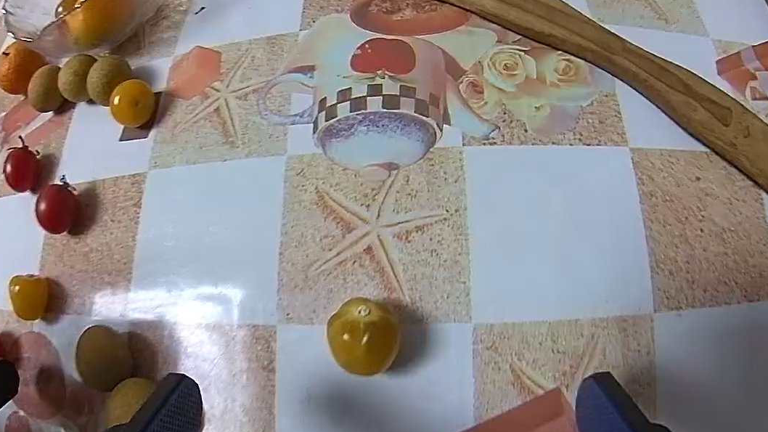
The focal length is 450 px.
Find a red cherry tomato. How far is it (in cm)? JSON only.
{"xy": [56, 205], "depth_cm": 15.6}
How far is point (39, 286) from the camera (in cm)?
15.5
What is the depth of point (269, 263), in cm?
15.5
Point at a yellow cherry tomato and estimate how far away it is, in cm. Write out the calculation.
Position in the image: (363, 332)
Opposite edges: (363, 298), (363, 375)
Apparent size = 375 - 298 = 77 px
Physical size ~ 2.3 cm
Depth = focal length * physical size / apparent size = 450 * 2.3 / 77 = 13.4 cm
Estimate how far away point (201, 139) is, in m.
0.172
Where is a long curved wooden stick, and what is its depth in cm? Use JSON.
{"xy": [508, 1], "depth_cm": 16.1}
